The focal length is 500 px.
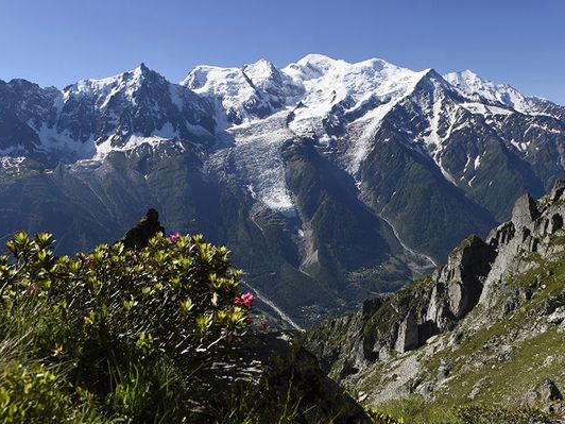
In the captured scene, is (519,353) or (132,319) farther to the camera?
(519,353)

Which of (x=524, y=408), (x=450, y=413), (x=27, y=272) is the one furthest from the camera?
(x=524, y=408)

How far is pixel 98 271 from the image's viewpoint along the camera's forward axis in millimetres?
7792

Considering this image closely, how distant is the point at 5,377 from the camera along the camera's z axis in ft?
13.4

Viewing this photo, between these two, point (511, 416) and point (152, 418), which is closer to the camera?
point (152, 418)

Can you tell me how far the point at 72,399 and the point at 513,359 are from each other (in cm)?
8005

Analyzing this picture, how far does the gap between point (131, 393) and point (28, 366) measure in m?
1.03

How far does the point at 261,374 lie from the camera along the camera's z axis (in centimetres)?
709

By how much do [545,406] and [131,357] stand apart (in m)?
24.4

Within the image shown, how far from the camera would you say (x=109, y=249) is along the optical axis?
29.0ft

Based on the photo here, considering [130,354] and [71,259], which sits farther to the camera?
[71,259]

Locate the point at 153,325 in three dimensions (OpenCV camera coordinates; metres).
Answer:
(-1.72, 1.52, 6.61)

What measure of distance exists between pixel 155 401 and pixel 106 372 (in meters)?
0.90

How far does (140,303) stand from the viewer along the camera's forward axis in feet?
23.2

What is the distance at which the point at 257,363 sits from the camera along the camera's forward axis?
7.32 meters

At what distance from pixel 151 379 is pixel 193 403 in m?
1.03

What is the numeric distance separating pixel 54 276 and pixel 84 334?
1580 mm

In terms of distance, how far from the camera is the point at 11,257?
7.67 meters

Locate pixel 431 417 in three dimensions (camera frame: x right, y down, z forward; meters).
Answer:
(4.15, 5.71, 13.95)

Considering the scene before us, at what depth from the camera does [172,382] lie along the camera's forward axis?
18.5 feet

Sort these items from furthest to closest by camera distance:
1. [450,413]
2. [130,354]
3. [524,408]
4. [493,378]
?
[493,378] → [524,408] → [450,413] → [130,354]

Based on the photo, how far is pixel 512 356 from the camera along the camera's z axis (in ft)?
247

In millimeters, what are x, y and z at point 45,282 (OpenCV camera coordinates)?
(-3410, 1009, 7091)
